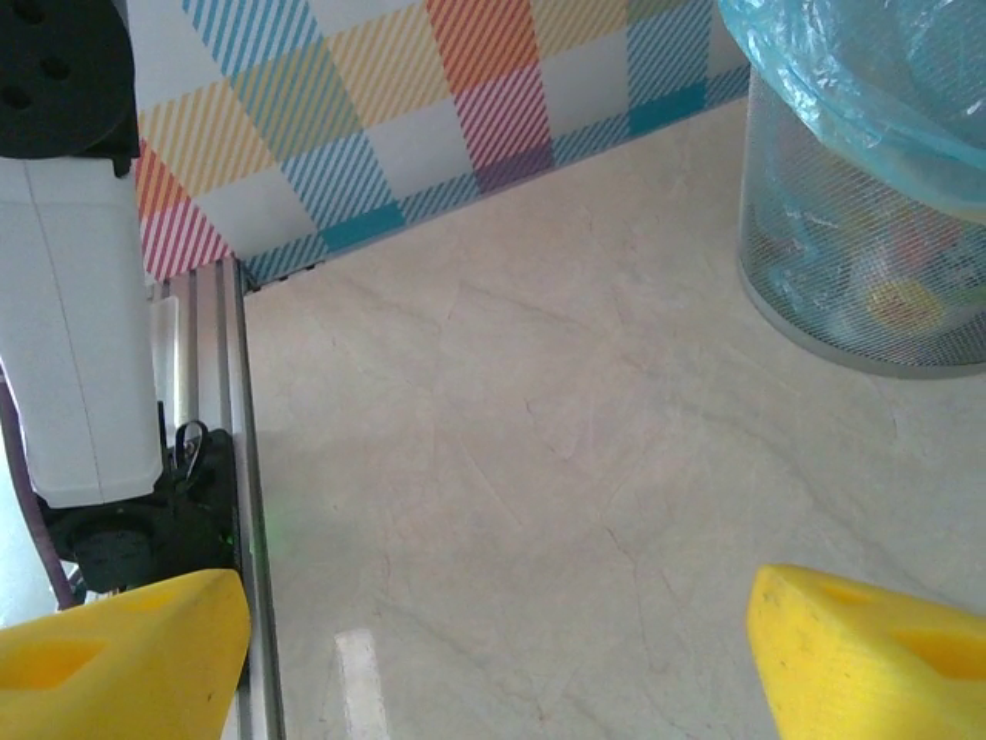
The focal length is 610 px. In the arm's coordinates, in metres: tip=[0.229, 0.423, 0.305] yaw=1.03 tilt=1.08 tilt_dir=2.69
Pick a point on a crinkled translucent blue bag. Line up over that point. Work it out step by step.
Crinkled translucent blue bag: pixel (882, 76)
Going straight down, the gripper lands: below the image
Error right in the image ≈ 0.150 m
Error up in the image ≈ 0.209 m
Image right, in the arm's axes = (cos(yaw), sin(yaw)) = (cos(1.03), sin(1.03)) = (0.515, 0.857)
Image up, in the arm's axes = (-sin(yaw), cos(yaw)) = (-0.857, 0.515)
Move = error right × image right + error up × image up = 0.150 × (0.515, 0.857) + 0.209 × (-0.857, 0.515) = (-0.102, 0.236) m
Goal = tip + move = (0.229, 0.423) + (-0.102, 0.236) = (0.127, 0.659) m
Length of the move = √((-0.102)² + 0.236²) = 0.257 m
Lined up before the move (within 0.02 m)? 0.257 ≥ 0.02, so no
